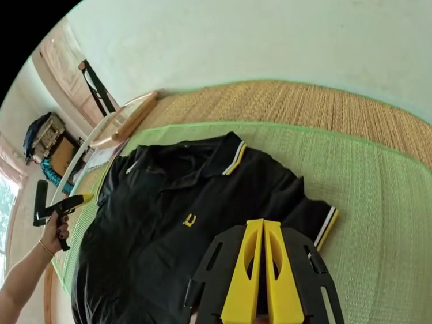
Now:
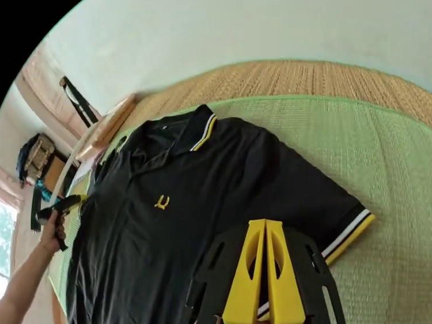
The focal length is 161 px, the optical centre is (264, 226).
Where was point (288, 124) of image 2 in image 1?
[309, 159]
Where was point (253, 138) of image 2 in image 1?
[281, 173]
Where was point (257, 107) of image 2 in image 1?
[282, 136]
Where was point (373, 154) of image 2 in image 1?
[374, 195]
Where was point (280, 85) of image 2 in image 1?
[303, 114]
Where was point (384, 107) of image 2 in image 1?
[391, 148]
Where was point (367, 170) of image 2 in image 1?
[367, 209]
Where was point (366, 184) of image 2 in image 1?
[364, 220]
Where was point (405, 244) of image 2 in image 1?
[388, 268]
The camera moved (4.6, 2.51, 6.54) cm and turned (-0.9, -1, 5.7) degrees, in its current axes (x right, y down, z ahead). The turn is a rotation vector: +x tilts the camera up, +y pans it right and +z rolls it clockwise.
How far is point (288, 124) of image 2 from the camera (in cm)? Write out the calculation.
Same point in image 1: (309, 159)
Lens distortion: too large to triangulate
Depth by eye ~ 26.2 cm
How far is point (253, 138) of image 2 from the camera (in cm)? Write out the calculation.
Same point in image 1: (281, 173)
Lens distortion: too large to triangulate
Depth by eye ~ 24.4 cm
